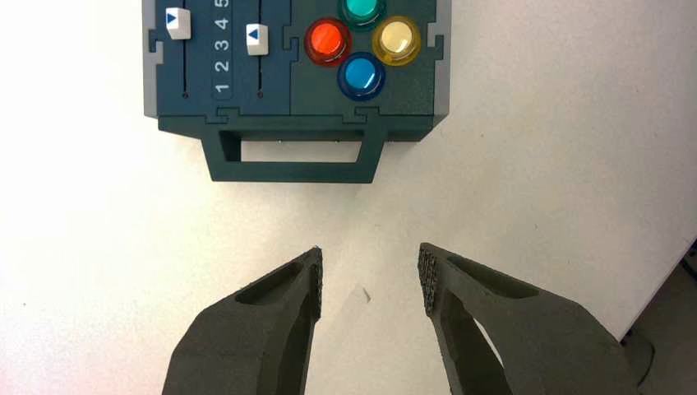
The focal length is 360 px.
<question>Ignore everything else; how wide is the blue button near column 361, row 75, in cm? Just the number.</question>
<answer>3</answer>
